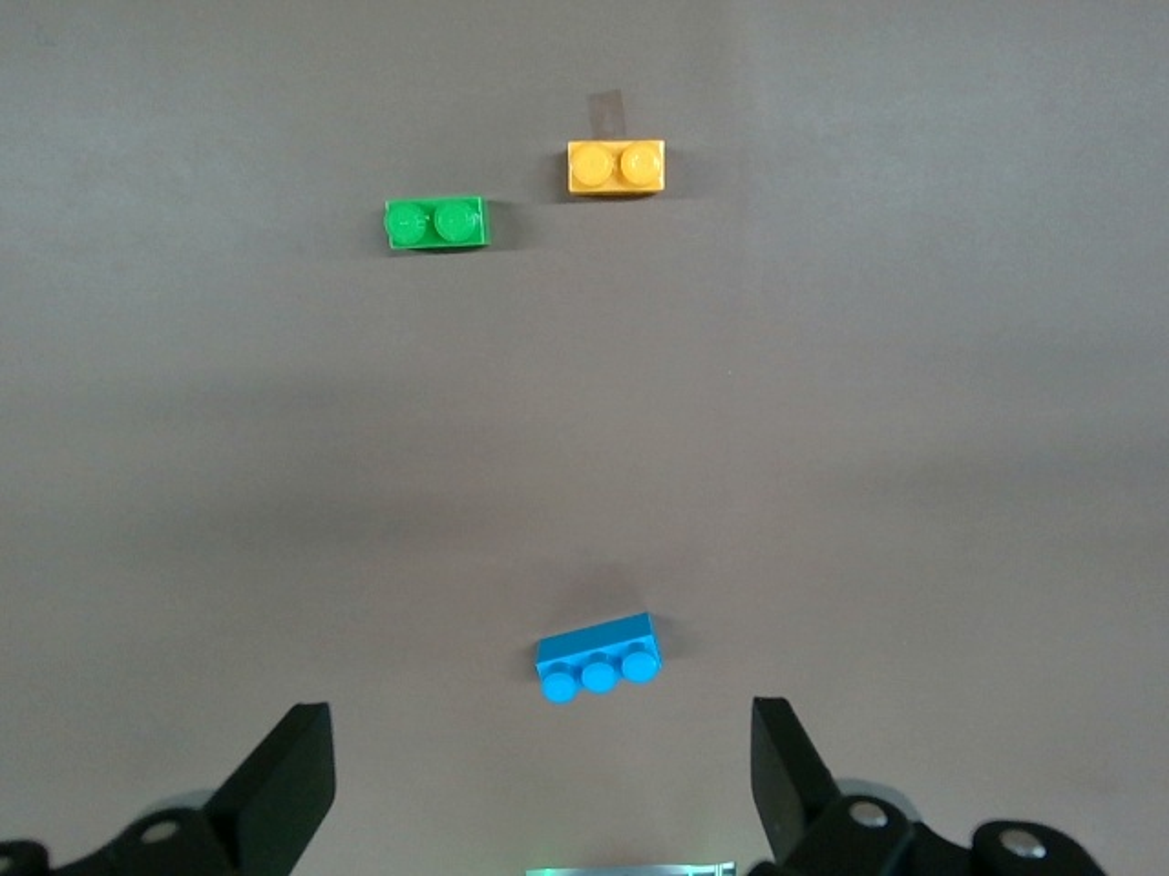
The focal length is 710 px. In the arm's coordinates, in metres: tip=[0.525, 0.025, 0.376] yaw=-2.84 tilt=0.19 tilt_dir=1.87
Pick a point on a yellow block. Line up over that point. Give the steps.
Yellow block: at (618, 168)
Spot straight below the gripper: (575, 389)
Gap right in the picture ≈ 0.033 m
Gap up in the picture ≈ 0.153 m
Picture right, in the arm's axes = (cos(yaw), sin(yaw)) = (cos(-2.84), sin(-2.84)) = (-0.955, -0.297)
Picture up, in the arm's axes = (-sin(yaw), cos(yaw)) = (0.297, -0.955)
Move = gap right * picture right + gap up * picture up = 0.033 * (-0.955, -0.297) + 0.153 * (0.297, -0.955) = (0.014, -0.156) m
New position = tip + move = (0.525, 0.025) + (0.014, -0.156) = (0.539, -0.131) m
Length of the move = sqrt(0.014^2 + (-0.156)^2) = 0.157 m
Lined up already (within 0.02 m)? 0.157 >= 0.02, so no
